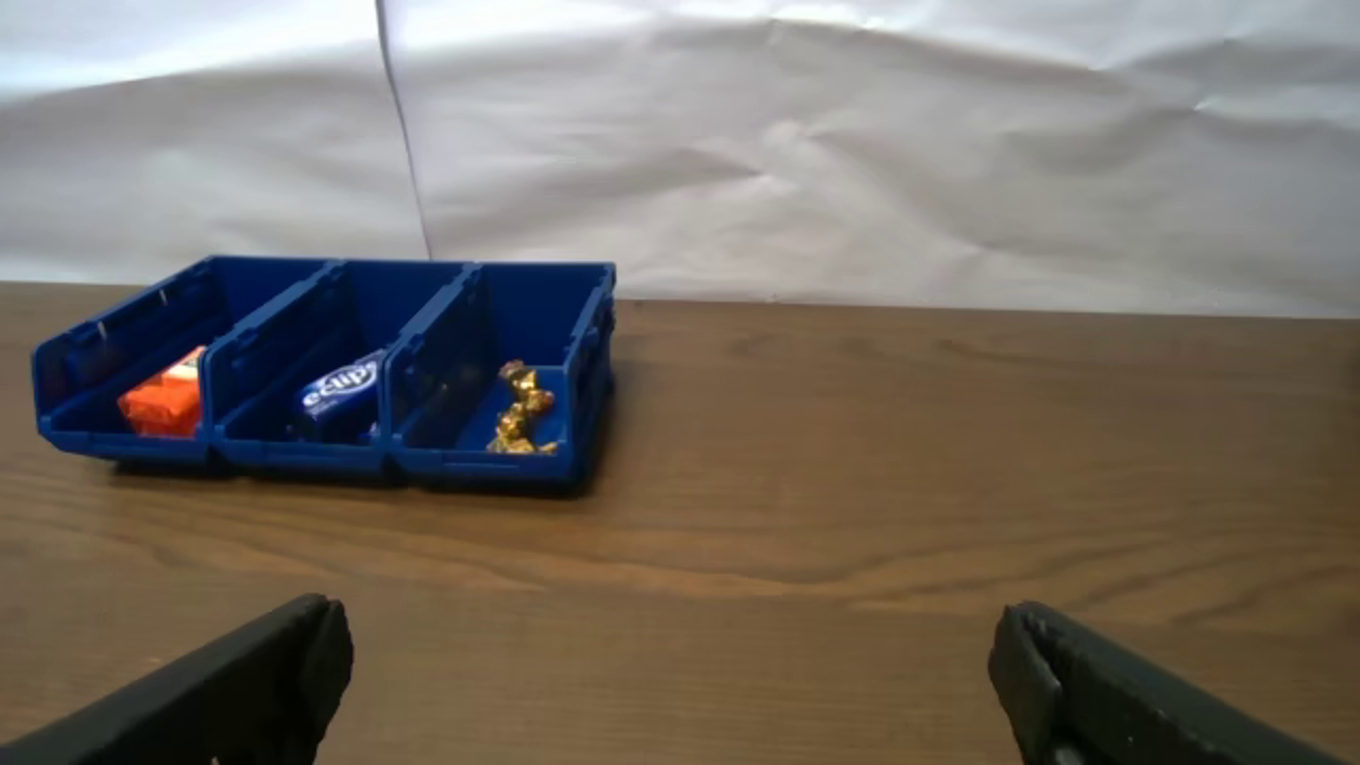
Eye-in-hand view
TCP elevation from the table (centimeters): 17.1
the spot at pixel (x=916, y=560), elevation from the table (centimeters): 0.0
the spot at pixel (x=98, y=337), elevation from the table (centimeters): 7.4
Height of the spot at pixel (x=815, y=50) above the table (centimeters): 20.3
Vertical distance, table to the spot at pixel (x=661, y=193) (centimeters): 9.8
